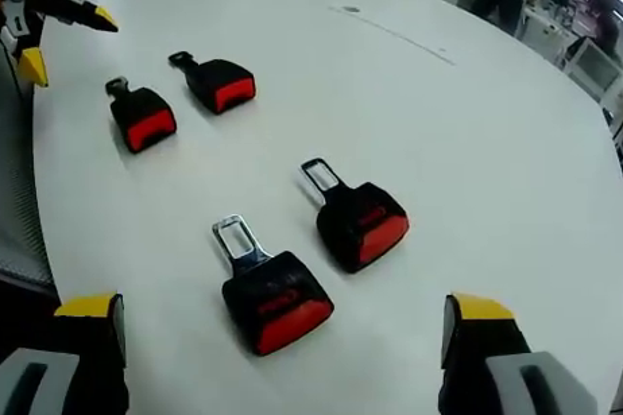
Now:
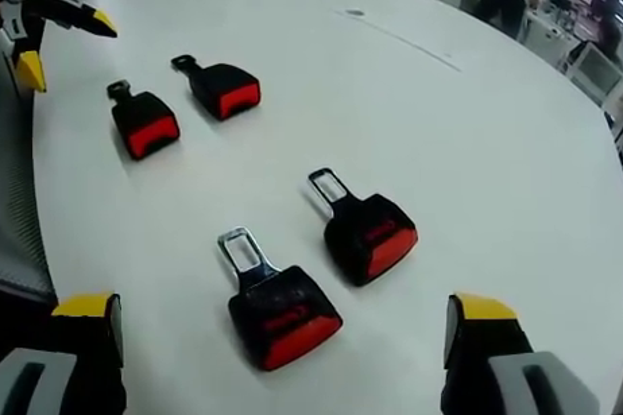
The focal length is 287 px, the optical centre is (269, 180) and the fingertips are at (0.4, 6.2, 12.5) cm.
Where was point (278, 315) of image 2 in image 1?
[270, 300]
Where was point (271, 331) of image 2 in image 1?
[264, 314]
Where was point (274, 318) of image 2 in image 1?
[266, 302]
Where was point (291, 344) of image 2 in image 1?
[284, 328]
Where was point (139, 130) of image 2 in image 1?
[137, 123]
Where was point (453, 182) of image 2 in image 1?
[446, 173]
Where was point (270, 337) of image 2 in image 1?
[263, 321]
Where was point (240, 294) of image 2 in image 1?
[234, 279]
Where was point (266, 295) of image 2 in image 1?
[259, 280]
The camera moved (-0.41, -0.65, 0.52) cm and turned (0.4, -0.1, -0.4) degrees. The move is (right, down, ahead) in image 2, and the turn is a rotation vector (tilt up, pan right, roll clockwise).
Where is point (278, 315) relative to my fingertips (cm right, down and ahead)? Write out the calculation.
In image 1: (270, 300)
Lens distortion: too large to triangulate
Depth ≈ 14.0 cm
Right of the camera ≈ 0.5 cm
Down from the camera ≈ 7.2 cm
Offset = (right, down, depth) − fingertips = (0.5, 7.2, 14.0) − (0.4, 6.2, 12.5) = (0.1, 1.0, 1.5) cm
Between the fingers? maybe
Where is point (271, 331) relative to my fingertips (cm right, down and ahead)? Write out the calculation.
In image 1: (264, 314)
Lens distortion: too large to triangulate
Depth ≈ 13.5 cm
Right of the camera ≈ 0.1 cm
Down from the camera ≈ 7.9 cm
Offset = (right, down, depth) − fingertips = (0.1, 7.9, 13.5) − (0.4, 6.2, 12.5) = (-0.3, 1.7, 1.0) cm
Between the fingers? maybe
